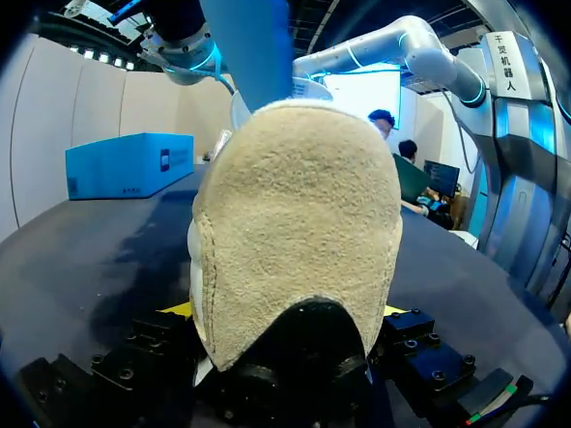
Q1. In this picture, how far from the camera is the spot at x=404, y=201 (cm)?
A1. Around 109.7 cm

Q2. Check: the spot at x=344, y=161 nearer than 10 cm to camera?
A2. Yes

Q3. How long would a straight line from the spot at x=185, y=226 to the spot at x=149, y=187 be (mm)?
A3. Around 209 mm

